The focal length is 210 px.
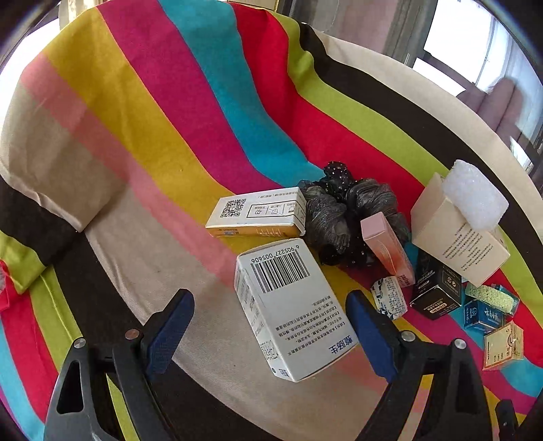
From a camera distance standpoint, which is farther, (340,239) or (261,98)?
(261,98)

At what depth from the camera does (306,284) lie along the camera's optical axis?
0.099 m

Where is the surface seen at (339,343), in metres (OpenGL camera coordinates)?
(0.033, -0.051, -0.085)

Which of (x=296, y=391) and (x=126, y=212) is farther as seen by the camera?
(x=126, y=212)

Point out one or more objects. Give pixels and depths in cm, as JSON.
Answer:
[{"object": "white box", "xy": [288, 312], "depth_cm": 8.9}, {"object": "gauzy fabric scrunchie", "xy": [343, 210], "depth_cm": 13.4}]

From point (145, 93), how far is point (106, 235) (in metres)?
0.110

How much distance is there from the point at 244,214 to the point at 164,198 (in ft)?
0.256

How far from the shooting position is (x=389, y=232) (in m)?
0.107

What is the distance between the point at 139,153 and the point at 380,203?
0.184 meters

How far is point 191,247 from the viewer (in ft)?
0.462

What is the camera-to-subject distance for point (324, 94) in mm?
198

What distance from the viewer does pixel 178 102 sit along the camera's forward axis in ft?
0.370

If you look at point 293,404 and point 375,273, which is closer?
point 293,404

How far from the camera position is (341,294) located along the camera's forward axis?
14.2 cm

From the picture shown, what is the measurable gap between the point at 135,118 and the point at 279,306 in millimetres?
150

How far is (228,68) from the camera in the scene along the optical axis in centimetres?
11.9

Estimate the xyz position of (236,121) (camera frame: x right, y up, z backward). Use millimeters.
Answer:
(-25, 90, -149)

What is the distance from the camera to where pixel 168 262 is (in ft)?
0.428
